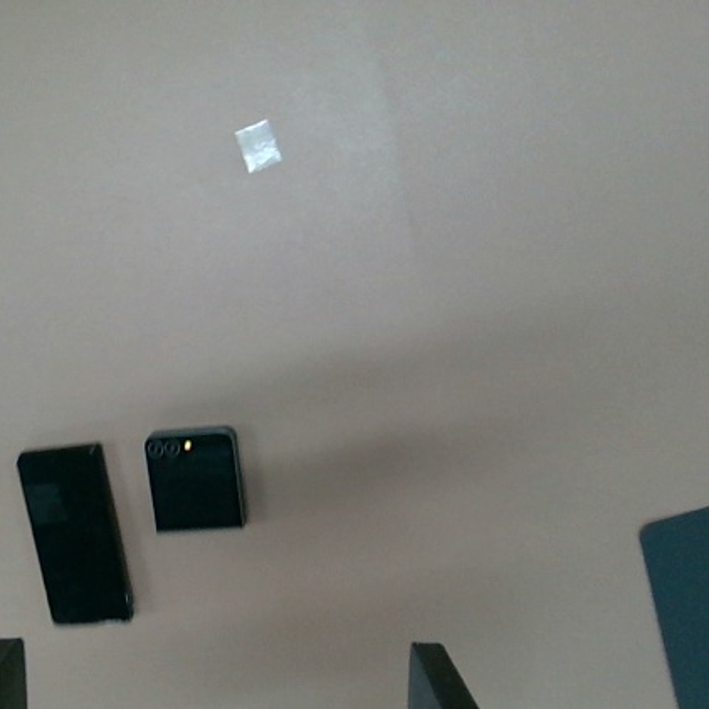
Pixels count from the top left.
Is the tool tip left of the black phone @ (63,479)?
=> No.
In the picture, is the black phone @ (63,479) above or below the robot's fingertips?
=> Above.
